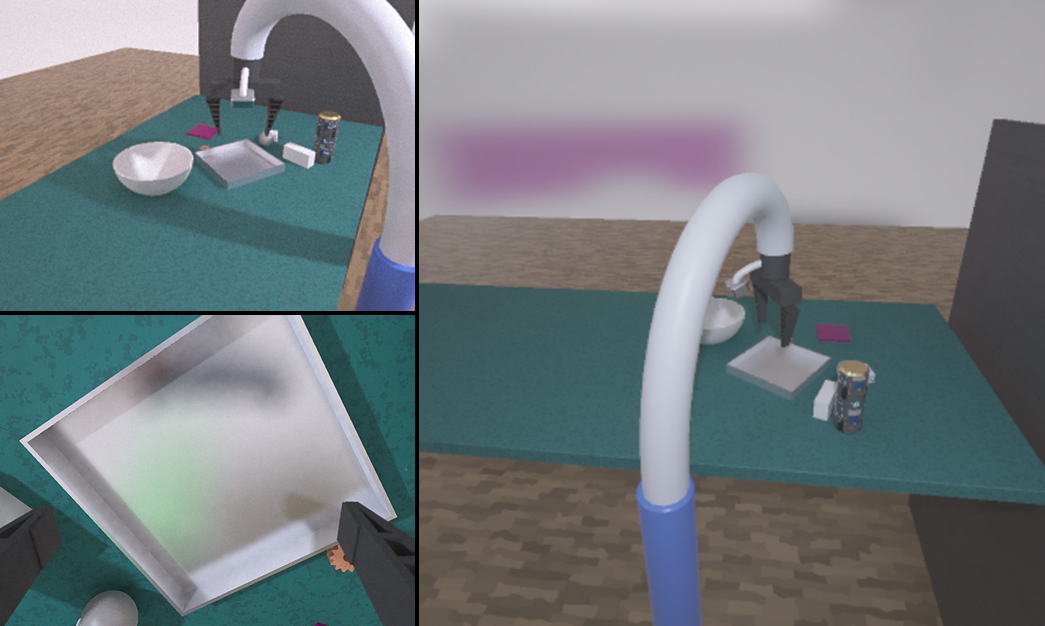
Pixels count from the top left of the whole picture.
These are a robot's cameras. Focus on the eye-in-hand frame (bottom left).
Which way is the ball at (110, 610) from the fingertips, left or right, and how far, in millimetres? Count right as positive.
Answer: -73
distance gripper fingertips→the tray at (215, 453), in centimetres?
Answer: 9.7
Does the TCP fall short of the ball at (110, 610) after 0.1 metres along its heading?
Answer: no
